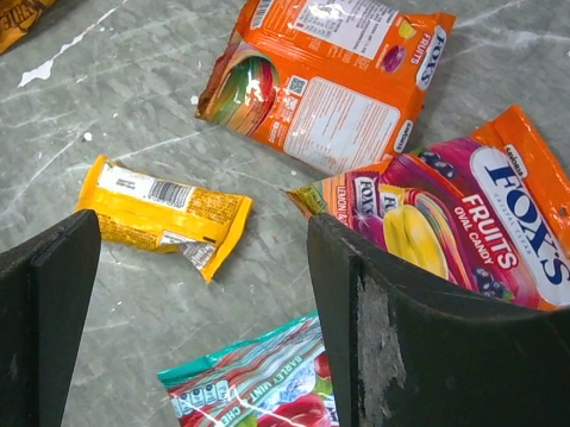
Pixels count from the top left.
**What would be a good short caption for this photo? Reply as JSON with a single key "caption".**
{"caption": "Colourful candy packets scattered on a grey surface, seen past two black gripper fingers"}

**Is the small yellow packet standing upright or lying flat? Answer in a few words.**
Lying flat

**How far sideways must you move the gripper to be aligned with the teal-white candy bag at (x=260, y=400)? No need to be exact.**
right: 27 millimetres

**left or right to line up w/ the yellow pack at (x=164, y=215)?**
left

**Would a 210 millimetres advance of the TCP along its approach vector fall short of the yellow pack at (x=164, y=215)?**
no

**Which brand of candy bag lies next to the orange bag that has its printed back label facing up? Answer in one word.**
Fox's

